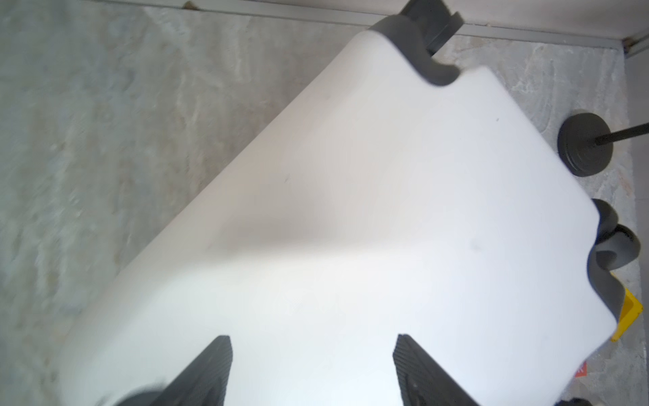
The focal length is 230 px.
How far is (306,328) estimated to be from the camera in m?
0.145

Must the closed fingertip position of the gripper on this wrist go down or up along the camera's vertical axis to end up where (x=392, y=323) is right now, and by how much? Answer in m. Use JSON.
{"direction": "down", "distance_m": 0.021}

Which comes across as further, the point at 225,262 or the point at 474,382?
the point at 474,382

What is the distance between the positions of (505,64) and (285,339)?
56.8 centimetres

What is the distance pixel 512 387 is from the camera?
0.172m

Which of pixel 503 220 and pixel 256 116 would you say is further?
pixel 256 116

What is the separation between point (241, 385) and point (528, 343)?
0.685ft

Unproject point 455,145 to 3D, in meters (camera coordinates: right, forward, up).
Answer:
(0.089, 0.146, 0.038)

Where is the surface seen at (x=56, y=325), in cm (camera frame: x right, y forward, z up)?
(-33.1, 28.8, -13.7)

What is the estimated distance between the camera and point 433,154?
0.144m

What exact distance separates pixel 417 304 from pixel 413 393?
0.083 m

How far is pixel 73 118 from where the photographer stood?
0.300m

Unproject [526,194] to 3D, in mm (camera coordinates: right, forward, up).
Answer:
(148, 160, 10)

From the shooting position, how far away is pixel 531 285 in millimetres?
166

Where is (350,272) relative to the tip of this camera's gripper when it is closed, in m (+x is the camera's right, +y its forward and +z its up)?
(0.022, 0.051, 0.013)

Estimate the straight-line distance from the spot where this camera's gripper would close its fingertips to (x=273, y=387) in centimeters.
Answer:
7.8

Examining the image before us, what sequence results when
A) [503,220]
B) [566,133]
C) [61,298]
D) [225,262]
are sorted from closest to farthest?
[225,262]
[503,220]
[61,298]
[566,133]

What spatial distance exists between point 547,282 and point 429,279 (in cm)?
9.8

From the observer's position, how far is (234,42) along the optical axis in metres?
0.341

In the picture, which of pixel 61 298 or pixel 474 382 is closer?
pixel 474 382

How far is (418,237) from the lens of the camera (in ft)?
0.488

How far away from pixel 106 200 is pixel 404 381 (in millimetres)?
391

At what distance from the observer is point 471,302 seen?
0.159 meters

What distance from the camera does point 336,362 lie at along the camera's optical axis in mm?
149

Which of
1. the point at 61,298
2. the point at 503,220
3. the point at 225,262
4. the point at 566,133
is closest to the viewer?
the point at 225,262

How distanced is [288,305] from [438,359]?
11.1 centimetres

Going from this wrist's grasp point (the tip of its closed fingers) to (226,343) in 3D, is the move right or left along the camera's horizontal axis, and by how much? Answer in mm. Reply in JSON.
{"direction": "left", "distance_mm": 35}
